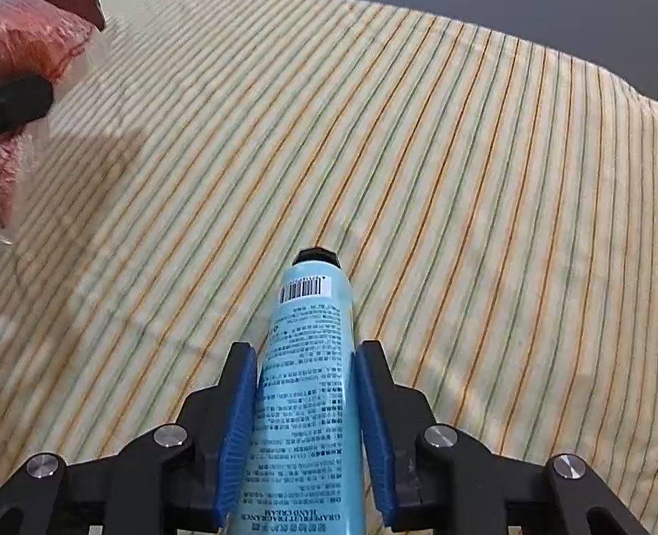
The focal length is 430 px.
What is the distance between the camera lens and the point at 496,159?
18.1cm

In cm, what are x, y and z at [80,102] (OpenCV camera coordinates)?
(-16.0, -10.5, 22.8)

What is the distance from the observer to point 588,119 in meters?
0.19

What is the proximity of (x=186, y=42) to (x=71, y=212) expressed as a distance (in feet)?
0.45

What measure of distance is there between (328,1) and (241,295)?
212 millimetres

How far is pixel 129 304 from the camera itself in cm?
16.5

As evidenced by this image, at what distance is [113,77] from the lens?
0.24 metres

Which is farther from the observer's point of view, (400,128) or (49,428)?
(400,128)

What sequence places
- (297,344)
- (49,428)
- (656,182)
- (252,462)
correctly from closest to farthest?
(252,462) → (297,344) → (49,428) → (656,182)

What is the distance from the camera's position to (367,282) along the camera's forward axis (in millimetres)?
161

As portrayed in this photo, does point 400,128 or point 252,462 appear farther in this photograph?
point 400,128

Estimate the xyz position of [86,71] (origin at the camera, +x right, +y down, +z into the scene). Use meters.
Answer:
(-0.115, -0.092, 0.165)

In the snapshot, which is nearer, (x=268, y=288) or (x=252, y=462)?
(x=252, y=462)

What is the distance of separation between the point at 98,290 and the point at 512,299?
0.17m

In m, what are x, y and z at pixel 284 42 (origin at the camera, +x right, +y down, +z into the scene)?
(-0.026, -0.135, 0.232)

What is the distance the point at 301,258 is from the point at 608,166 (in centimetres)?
15.7

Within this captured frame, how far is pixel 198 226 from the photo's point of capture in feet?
0.58

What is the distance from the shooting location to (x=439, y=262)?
0.531 ft

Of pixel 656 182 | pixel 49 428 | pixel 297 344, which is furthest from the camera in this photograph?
pixel 656 182

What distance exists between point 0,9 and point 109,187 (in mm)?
110

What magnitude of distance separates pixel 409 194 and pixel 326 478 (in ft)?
0.41

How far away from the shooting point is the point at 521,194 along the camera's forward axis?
17.2cm

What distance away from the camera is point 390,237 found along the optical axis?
0.17m
